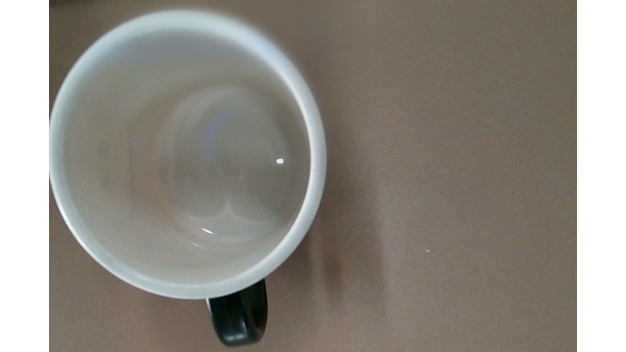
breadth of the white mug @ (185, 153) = 10 centimeters
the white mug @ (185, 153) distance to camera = 22 centimeters
